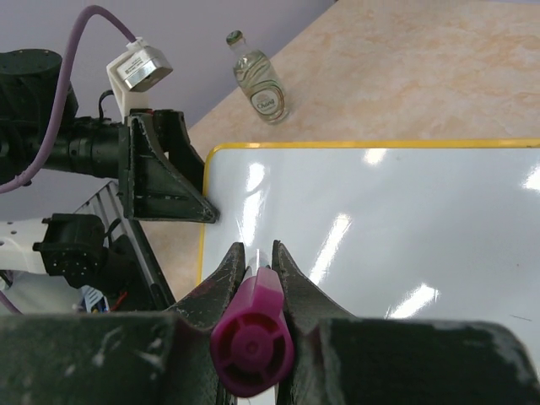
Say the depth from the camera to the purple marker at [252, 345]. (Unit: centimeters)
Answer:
5.8
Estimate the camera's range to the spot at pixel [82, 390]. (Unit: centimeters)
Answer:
3.2
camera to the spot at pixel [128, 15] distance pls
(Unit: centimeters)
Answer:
63.0
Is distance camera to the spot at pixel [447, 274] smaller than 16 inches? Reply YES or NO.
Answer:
YES
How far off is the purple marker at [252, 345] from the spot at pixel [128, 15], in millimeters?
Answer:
744
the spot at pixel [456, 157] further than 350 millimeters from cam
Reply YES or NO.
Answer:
NO
